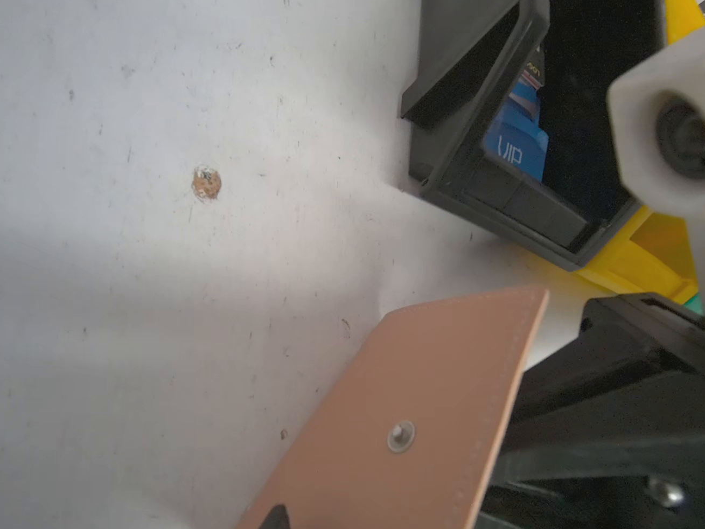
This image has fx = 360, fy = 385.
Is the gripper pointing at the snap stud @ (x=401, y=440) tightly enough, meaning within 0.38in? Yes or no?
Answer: No.
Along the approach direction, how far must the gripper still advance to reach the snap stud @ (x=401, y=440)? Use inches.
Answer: Roughly 0.4in.
